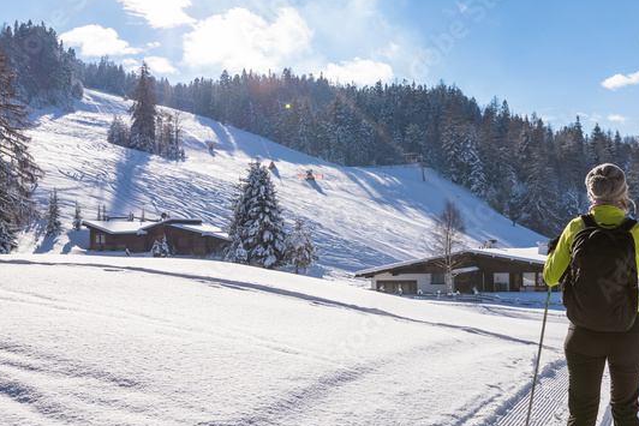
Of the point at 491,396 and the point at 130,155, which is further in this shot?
the point at 130,155

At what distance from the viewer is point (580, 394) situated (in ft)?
10.0

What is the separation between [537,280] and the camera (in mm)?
34853

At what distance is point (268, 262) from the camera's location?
34.2 meters

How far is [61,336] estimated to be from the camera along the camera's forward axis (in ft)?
15.9

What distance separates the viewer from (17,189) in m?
27.2

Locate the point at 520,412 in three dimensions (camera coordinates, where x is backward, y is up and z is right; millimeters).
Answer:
(-5070, -2089, 2124)

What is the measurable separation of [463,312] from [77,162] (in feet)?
220

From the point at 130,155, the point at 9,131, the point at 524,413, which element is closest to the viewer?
the point at 524,413

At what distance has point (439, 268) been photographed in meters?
37.9

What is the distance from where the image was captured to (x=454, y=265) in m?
37.7

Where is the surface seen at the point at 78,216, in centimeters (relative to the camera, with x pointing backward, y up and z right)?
(-5553, -45, -2409)

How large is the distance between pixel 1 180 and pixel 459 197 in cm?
6200

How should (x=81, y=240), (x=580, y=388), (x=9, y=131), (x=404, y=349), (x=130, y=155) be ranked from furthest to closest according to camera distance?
1. (x=130, y=155)
2. (x=81, y=240)
3. (x=9, y=131)
4. (x=404, y=349)
5. (x=580, y=388)

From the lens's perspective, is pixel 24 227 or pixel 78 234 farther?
pixel 78 234

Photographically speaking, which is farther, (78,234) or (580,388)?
(78,234)

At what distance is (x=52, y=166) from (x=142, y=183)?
1073 centimetres

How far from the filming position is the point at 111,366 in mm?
4395

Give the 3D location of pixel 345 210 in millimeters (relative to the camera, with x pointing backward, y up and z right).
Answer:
(-61165, 214, 3534)

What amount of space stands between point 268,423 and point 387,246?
49139mm

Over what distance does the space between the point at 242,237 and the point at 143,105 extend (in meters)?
54.5

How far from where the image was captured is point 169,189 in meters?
64.4

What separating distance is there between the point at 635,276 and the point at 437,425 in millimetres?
2244
